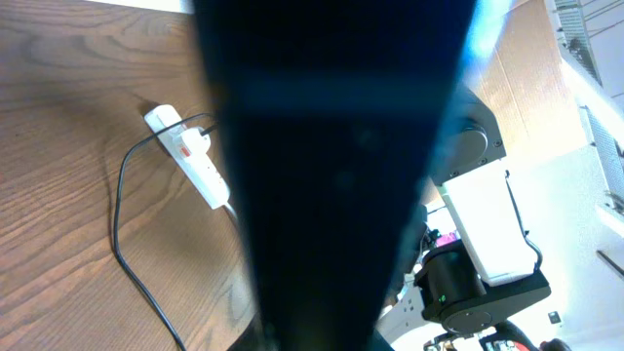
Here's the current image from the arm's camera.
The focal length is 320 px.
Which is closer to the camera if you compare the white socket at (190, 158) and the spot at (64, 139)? The spot at (64, 139)
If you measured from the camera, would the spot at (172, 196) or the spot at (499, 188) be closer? The spot at (499, 188)
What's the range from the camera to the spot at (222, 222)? Approximately 60.4 cm
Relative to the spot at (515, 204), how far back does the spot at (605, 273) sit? Approximately 339.1 cm
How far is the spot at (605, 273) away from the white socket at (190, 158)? Approximately 492.5 cm
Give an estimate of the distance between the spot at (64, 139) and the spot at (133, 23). Approximately 34.0 cm
